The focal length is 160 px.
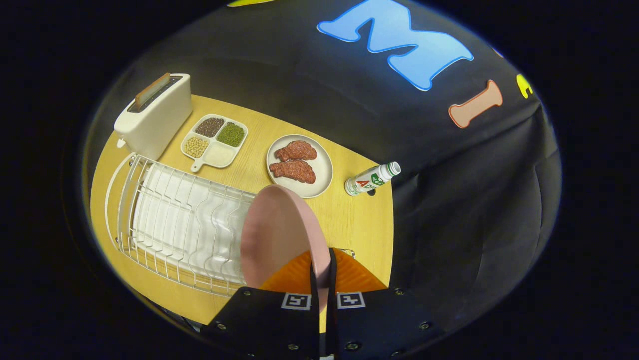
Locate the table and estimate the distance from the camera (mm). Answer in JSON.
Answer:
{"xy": [359, 220], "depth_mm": 515}

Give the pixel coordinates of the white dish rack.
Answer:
(169, 220)

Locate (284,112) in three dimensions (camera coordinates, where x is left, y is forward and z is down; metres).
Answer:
(0.127, 0.467, -0.273)

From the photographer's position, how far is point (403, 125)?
0.47 m

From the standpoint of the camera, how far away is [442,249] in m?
0.59

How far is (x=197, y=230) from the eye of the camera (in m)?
0.26

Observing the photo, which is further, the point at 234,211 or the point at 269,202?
the point at 234,211

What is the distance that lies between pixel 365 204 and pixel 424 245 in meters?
0.48

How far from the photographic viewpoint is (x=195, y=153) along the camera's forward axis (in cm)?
30.2

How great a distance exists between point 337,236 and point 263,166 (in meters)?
0.30

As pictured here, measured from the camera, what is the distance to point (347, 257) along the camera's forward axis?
117mm

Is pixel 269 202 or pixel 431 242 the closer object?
pixel 269 202

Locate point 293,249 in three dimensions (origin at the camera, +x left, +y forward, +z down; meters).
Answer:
(0.036, 0.177, 0.085)

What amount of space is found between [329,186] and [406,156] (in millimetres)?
408

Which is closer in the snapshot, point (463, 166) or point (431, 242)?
point (463, 166)

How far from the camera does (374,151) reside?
0.63 meters

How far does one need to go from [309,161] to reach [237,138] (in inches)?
8.84

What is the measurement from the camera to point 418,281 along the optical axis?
1.969 ft

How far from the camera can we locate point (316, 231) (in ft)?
0.41
